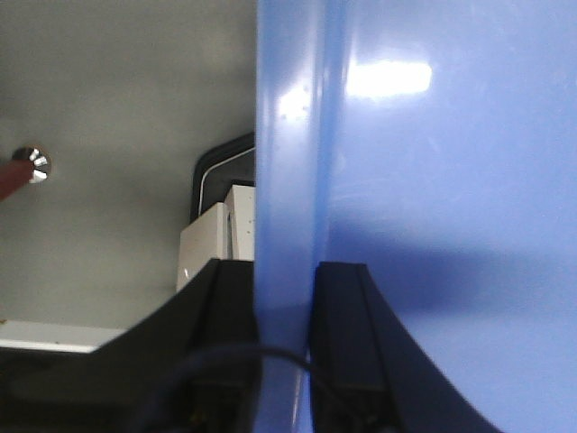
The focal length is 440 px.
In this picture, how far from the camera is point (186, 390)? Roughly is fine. 7 centimeters
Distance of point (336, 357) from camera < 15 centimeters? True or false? true
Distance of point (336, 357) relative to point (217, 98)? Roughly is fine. 94 centimeters
